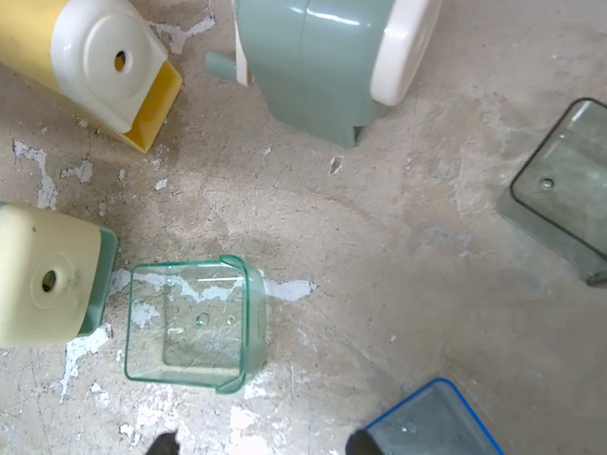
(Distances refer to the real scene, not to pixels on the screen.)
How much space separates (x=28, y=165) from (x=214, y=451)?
0.658ft

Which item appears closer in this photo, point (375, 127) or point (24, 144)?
point (375, 127)

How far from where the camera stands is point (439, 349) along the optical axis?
0.19m

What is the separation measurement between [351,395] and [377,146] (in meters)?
0.12

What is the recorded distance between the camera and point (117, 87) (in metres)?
0.17

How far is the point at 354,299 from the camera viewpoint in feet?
0.65

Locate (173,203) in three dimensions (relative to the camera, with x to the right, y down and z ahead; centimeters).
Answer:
(-7.5, -1.3, 22.2)

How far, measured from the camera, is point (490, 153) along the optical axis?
0.20m

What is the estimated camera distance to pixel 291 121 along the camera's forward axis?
0.21 m

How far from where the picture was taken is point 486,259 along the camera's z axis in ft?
0.64

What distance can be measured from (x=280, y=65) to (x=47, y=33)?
9.5 centimetres

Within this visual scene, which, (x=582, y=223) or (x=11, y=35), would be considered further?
(x=582, y=223)

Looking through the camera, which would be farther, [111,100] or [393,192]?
[393,192]

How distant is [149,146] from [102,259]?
69mm

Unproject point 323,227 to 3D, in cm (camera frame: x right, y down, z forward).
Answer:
(0.9, 0.0, 20.8)

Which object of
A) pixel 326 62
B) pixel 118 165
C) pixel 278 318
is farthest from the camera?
pixel 118 165

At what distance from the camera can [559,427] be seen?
0.588ft

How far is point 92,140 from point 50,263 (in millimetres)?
109

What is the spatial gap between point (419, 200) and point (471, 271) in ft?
0.13

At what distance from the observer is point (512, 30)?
0.701ft

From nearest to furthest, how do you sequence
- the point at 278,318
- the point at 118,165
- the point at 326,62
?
the point at 326,62
the point at 278,318
the point at 118,165

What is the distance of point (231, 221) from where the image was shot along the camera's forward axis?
0.21m

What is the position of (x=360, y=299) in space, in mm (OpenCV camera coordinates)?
(26, 33, 199)
